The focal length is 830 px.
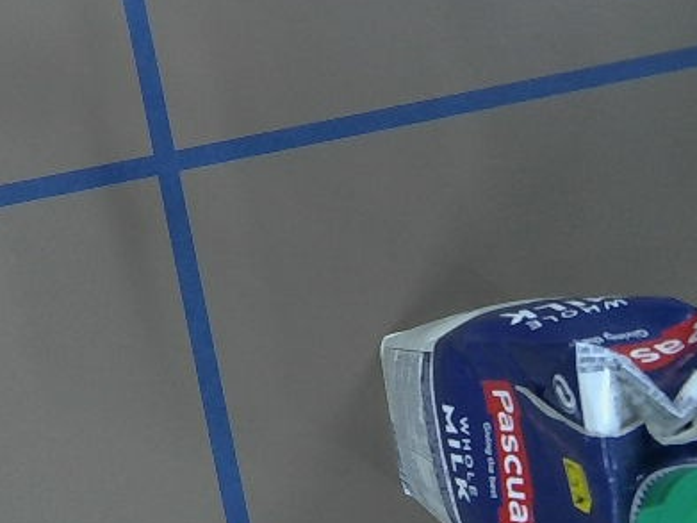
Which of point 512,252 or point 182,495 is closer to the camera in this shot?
point 182,495

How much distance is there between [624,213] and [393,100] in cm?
12.1

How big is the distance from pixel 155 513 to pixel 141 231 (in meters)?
0.13

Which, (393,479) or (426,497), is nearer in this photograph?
(426,497)

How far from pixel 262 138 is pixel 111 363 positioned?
0.407ft

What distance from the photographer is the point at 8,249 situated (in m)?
0.37

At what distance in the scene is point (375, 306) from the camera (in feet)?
1.25

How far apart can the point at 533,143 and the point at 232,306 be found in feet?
0.53

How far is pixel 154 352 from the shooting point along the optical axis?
0.37 metres

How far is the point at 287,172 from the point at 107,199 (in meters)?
0.08

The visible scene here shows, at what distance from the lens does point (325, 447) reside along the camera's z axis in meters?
0.37

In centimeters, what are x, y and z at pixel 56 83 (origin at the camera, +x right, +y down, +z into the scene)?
(-13.6, -8.3, 37.6)

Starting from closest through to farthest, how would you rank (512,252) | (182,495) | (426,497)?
(426,497), (182,495), (512,252)

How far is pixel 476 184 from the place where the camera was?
15.48 inches

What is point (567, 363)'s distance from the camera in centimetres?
18.6

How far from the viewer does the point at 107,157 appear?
37.6cm

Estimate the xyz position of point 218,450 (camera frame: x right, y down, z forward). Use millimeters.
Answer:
(-58, 84, 369)

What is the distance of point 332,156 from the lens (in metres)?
0.39

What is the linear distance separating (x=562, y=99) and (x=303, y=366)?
0.18m

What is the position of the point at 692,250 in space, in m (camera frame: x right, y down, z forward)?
(0.160, -0.005, 0.401)

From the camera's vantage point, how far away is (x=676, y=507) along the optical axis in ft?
0.61

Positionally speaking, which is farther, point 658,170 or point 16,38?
point 658,170

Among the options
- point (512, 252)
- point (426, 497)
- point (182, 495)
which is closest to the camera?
point (426, 497)
